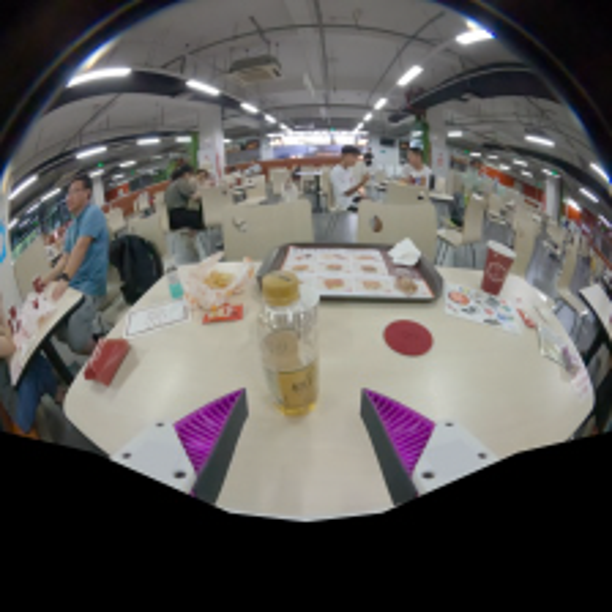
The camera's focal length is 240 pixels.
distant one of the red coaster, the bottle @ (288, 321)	the red coaster
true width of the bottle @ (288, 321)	1.9 in
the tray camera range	23.8 in
